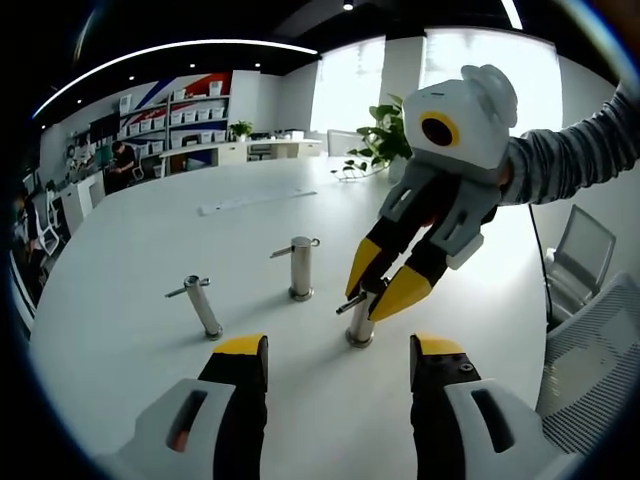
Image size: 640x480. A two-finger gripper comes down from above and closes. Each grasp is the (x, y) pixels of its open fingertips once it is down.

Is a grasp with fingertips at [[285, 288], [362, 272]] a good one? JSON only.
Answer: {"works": false, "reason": "slips"}

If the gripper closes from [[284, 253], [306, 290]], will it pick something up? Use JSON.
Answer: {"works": true}

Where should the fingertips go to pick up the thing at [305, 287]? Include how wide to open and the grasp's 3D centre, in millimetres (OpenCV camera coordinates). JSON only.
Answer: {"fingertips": [[267, 268], [322, 267]], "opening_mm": 54, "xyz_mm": [-38, 22, 203]}

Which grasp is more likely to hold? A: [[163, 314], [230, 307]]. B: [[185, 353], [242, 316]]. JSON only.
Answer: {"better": "A", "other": "misses"}

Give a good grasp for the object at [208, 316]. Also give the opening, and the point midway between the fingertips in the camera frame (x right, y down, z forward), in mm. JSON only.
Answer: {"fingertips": [[196, 324], [211, 295]], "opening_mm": 33, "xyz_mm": [-105, 52, 142]}

